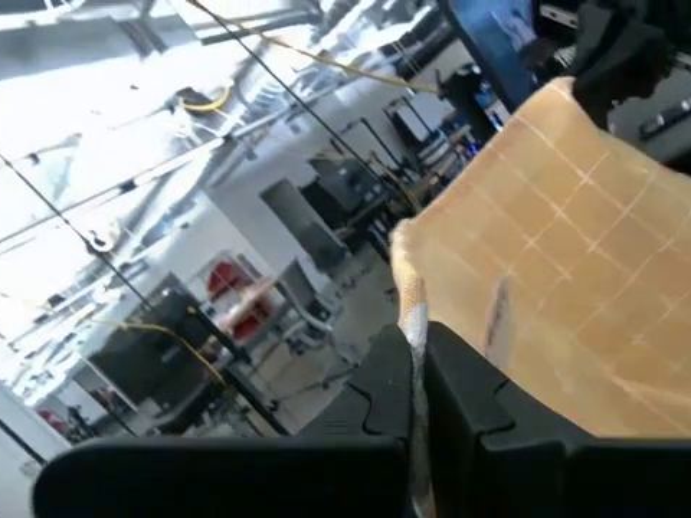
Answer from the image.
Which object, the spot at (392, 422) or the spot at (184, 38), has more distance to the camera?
the spot at (184, 38)
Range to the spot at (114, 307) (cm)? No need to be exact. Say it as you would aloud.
three hundred sixty-four centimetres
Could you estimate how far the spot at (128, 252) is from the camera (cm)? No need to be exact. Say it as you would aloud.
three hundred eighty centimetres
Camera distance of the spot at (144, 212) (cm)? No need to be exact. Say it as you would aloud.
three hundred ninety-four centimetres
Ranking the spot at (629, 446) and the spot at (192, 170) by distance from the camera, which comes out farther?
the spot at (192, 170)
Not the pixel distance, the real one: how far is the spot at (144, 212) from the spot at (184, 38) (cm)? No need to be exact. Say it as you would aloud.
one hundred forty-one centimetres
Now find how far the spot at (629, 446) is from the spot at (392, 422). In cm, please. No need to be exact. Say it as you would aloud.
three centimetres
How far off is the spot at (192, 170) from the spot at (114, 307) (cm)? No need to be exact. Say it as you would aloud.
one hundred thirty-three centimetres
